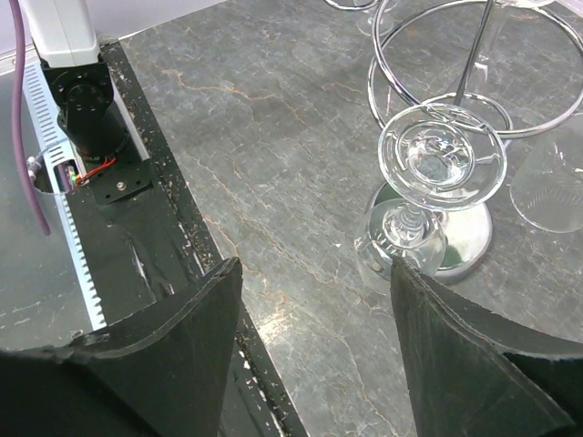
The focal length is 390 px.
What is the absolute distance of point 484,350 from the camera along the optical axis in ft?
0.209

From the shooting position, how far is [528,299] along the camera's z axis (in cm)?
39.9

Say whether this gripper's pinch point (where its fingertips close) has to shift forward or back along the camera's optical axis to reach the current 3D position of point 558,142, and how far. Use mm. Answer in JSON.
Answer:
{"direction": "forward", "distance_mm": 112}

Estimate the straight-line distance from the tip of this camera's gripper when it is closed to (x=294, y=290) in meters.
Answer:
0.289

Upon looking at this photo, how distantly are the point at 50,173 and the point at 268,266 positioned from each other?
13.23 inches

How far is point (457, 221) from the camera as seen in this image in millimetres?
443

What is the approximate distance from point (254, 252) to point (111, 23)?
0.564 m

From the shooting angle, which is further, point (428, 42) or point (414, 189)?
point (428, 42)

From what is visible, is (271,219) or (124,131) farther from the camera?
(124,131)

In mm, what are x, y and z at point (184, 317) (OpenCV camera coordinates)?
(-24, 22, 90)

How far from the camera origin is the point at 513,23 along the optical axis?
634mm

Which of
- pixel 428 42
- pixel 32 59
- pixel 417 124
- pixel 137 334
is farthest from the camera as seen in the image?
pixel 32 59

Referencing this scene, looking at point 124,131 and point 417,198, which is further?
point 124,131

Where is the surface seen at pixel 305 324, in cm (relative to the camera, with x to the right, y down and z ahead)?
(1.5, 11.1, 41.1)

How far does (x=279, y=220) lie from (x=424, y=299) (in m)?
0.383

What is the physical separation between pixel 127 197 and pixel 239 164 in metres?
0.146

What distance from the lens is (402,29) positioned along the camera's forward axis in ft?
2.114

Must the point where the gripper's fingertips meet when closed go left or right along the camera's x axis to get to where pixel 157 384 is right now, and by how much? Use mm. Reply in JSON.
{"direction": "left", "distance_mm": 34}

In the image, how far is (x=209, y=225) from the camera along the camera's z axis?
48.6 cm

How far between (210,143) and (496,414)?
0.533 meters

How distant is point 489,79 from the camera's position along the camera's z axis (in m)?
0.572

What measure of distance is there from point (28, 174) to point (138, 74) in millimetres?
227

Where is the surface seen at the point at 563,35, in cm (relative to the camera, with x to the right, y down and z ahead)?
(44.4, -29.8, 60.7)

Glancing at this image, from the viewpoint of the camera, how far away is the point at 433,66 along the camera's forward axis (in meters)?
0.595

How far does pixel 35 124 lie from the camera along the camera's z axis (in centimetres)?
60.2

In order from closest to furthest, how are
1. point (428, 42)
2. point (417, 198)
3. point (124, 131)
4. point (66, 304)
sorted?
1. point (417, 198)
2. point (66, 304)
3. point (124, 131)
4. point (428, 42)

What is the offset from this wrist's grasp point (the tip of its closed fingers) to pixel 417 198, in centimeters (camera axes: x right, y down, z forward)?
(5.7, -2.8, 5.4)
